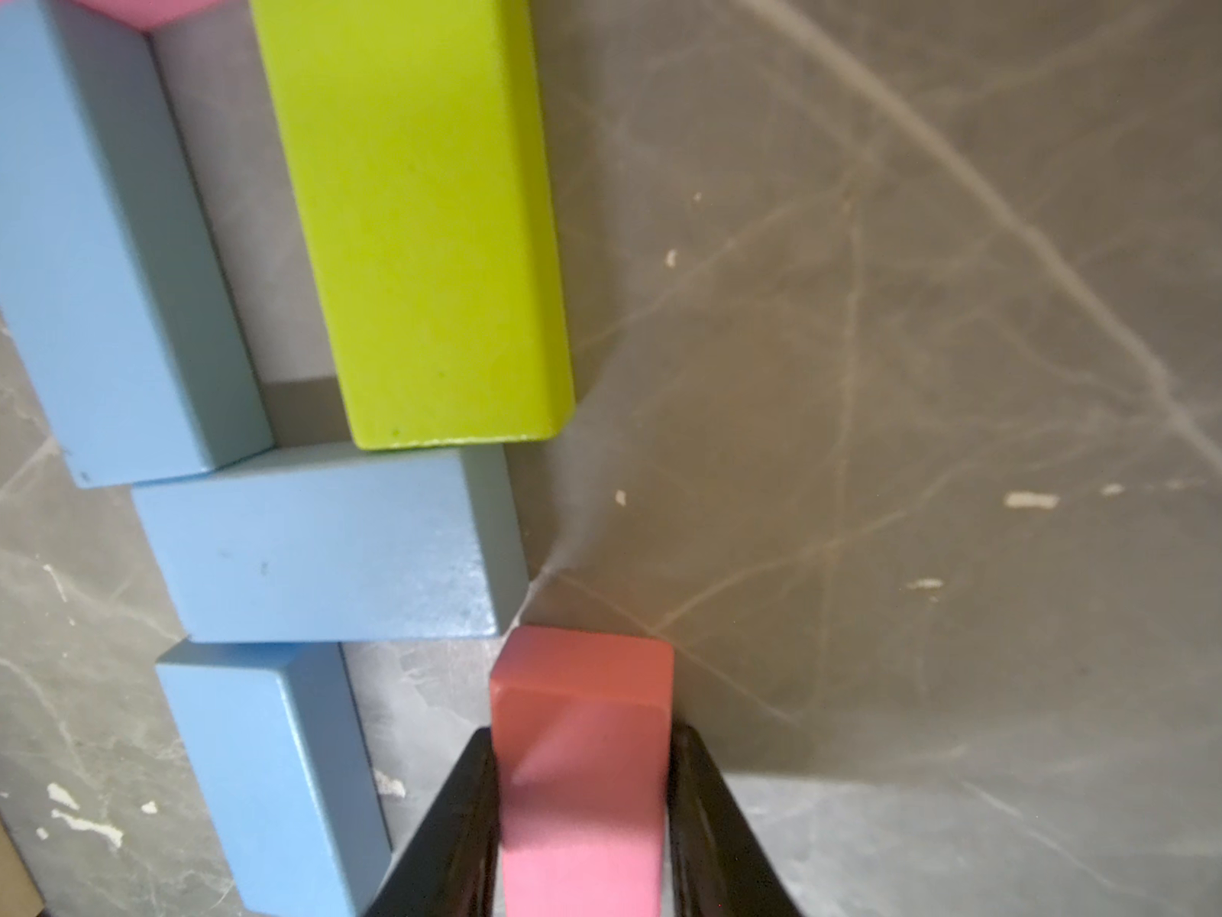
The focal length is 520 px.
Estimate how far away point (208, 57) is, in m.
0.077
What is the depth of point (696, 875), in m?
0.071
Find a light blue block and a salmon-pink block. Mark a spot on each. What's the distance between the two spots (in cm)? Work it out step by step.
Light blue block: at (31, 84), depth ≈ 6.8 cm
Salmon-pink block: at (581, 689), depth ≈ 8.0 cm
Offset in the image plane ≈ 10.8 cm
Depth offset = 8.0 - 6.8 = 1.2 cm
Straight-line distance = √(offset in the image plane² + depth offset²) = √(10.8² + 1.2²) = 10.9 cm
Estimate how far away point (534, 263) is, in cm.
6.3
